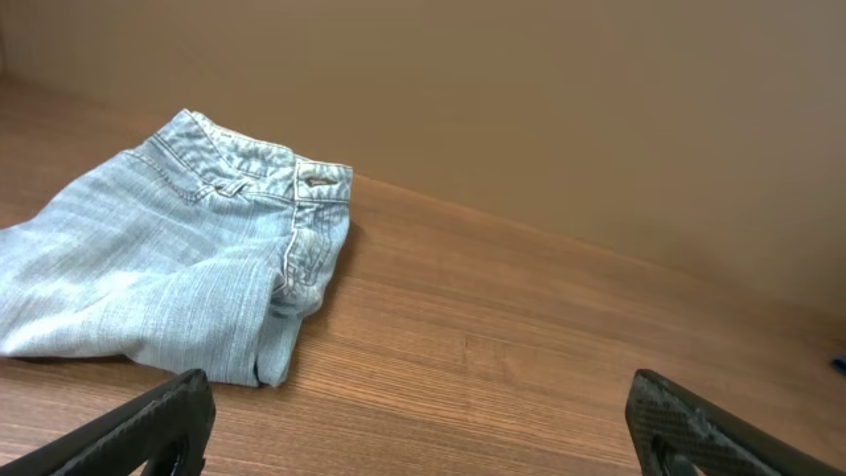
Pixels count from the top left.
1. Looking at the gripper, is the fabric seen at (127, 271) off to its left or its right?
Left.
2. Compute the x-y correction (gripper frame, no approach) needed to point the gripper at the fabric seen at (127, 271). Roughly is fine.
21 cm left, 8 cm down.
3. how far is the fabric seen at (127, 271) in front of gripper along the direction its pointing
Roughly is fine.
19 cm.
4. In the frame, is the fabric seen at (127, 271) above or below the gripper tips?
Above.
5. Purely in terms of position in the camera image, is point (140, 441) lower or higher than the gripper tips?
Lower.
